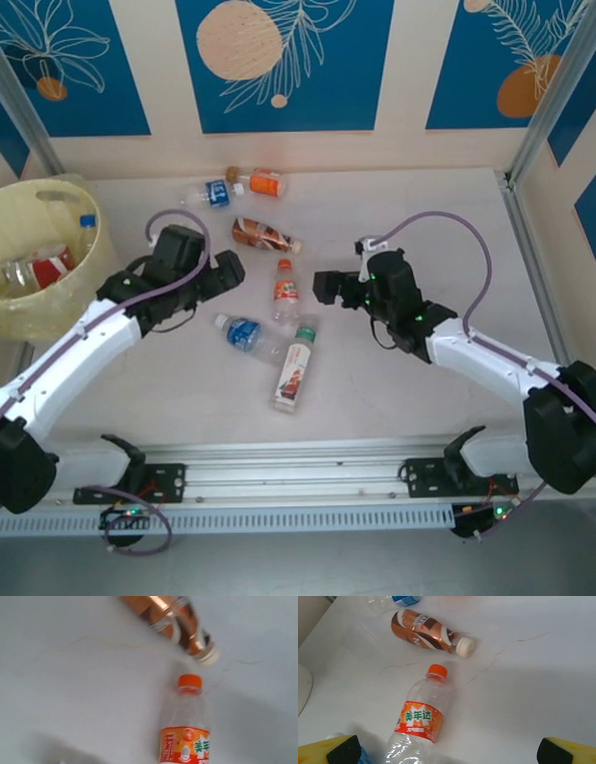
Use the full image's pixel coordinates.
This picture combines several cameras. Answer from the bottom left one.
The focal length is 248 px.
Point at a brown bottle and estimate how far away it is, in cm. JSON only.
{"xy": [166, 607], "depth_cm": 28.4}
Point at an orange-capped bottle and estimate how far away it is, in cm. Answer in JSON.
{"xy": [184, 745], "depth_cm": 26.6}
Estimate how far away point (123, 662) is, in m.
0.310
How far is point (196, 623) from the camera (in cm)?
31.1
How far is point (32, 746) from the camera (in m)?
0.254
